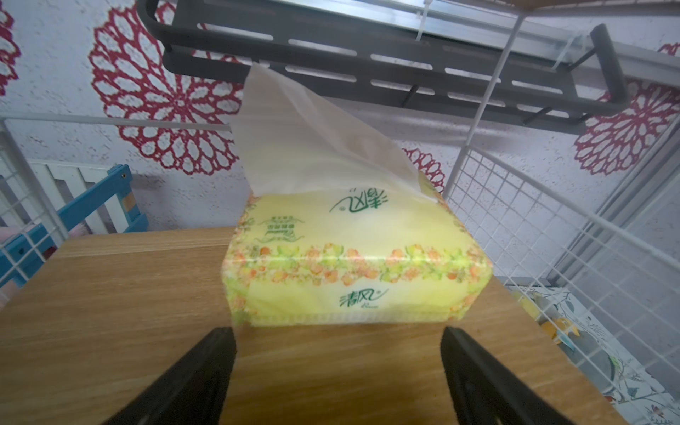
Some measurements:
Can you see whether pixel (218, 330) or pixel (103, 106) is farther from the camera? Pixel (103, 106).
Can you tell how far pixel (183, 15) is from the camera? 23.8cm.
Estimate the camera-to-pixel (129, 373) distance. 10.4cm.
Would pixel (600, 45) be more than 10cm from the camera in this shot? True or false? True.
